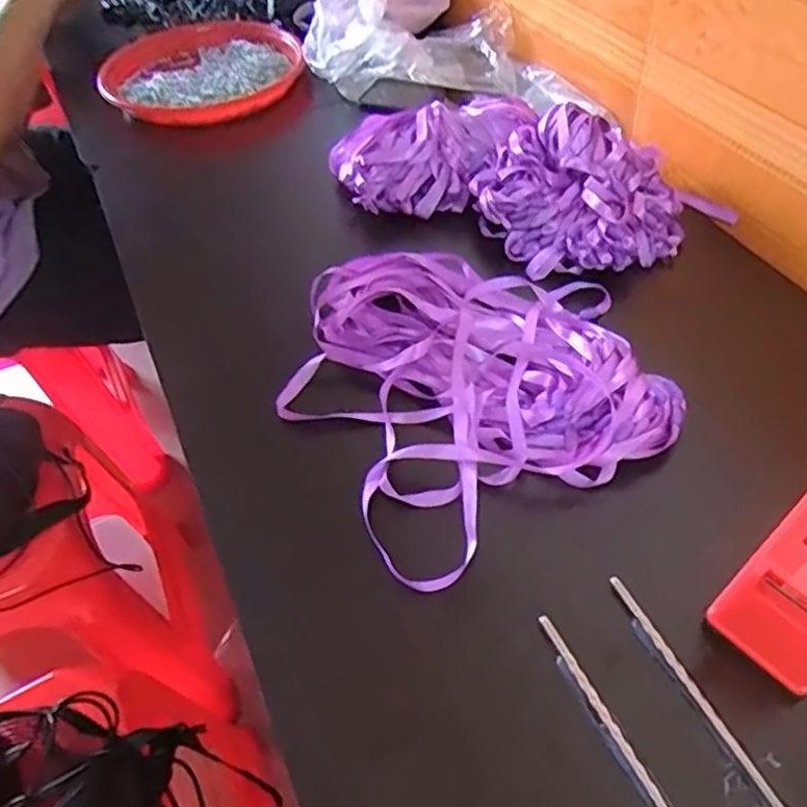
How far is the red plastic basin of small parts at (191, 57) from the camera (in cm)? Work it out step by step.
Endpoints: (96, 88), (305, 62)
True size: about 26.1 cm
Size in pixels = sqrt((305 - 96)^2 + (88 - 62)^2) = 211 px
Focal length: about 700 px
Distance from the camera = focal length * true size / size in pixels = 700 * 26.1 / 211 = 86.6 cm
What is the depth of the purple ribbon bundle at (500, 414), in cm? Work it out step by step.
Endpoints: (276, 399), (685, 411)
True size: about 30.3 cm
Size in pixels = sqrt((685 - 276)^2 + (411 - 399)^2) = 409 px
Distance from the camera = focal length * true size / size in pixels = 700 * 30.3 / 409 = 51.9 cm
